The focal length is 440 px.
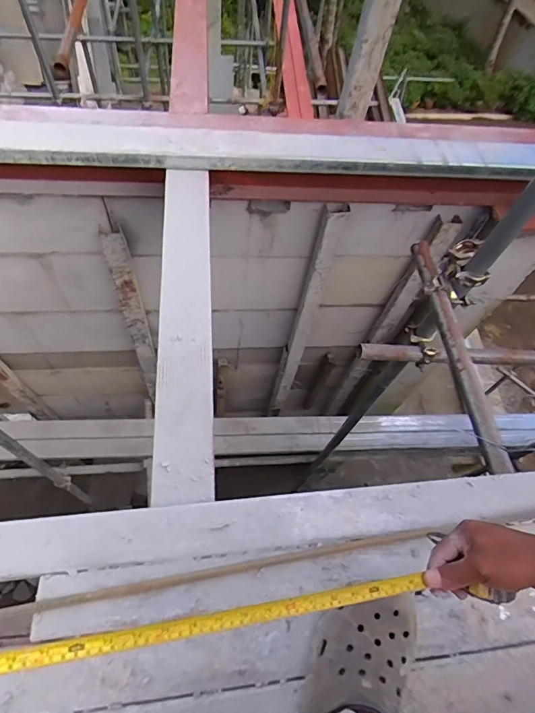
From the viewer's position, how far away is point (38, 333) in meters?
2.12

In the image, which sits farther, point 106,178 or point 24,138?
point 106,178

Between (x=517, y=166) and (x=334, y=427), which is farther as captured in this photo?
(x=334, y=427)

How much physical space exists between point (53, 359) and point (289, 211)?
1578mm

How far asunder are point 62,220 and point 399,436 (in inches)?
86.99

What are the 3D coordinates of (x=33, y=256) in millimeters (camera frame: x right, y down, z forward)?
(-849, -363, 1601)

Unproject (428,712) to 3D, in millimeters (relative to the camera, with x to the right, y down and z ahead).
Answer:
(217, 478, 592)

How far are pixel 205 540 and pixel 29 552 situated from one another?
0.818 ft

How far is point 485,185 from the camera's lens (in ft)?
4.28

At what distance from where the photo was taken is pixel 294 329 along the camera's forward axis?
2.17 metres

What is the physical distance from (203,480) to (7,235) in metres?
1.25

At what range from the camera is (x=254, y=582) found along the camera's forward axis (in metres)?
0.63

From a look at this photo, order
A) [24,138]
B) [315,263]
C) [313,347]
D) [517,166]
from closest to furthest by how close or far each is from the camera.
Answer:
[24,138]
[517,166]
[315,263]
[313,347]

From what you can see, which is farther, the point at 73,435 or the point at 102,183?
the point at 73,435

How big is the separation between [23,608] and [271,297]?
1487 mm

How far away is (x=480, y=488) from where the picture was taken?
74.3cm

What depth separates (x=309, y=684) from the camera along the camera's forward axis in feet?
1.83

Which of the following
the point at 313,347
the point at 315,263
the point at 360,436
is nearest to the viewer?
the point at 315,263

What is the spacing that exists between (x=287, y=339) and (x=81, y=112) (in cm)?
137.1

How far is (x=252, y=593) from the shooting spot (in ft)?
2.04

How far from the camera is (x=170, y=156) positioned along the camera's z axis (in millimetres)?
1079

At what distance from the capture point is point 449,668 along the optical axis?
617mm

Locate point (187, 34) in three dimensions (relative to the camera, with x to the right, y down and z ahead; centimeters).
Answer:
(-24.8, -100.1, 137.2)
